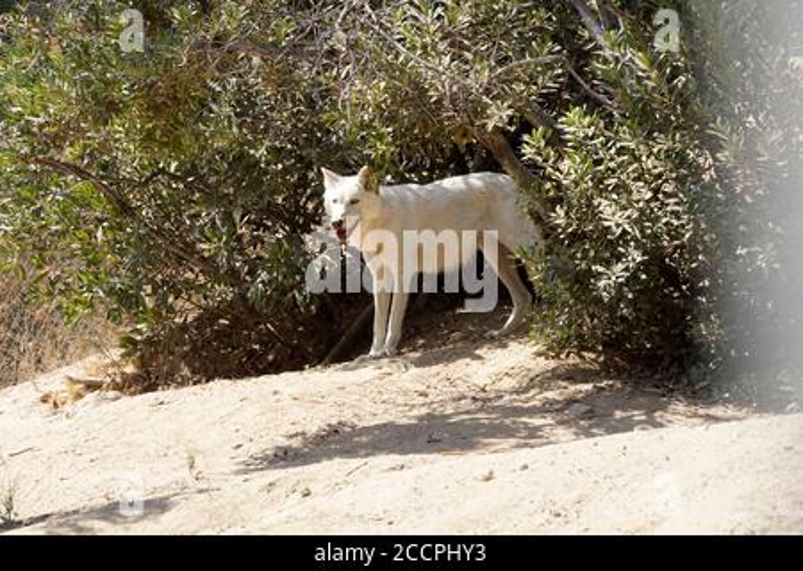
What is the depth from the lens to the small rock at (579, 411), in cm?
1399.0
